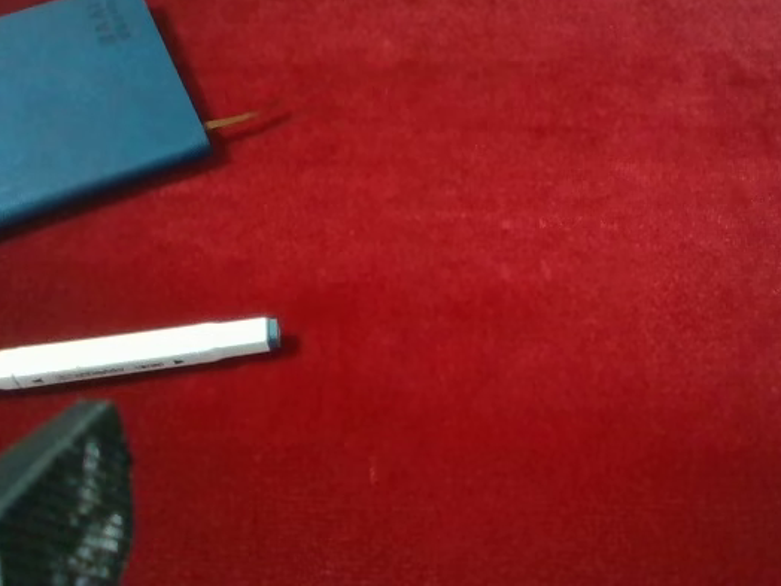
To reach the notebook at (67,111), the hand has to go left.
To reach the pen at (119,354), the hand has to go left.
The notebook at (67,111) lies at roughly 19.8 inches from the camera.
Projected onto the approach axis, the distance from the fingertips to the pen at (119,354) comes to 10.0 inches.
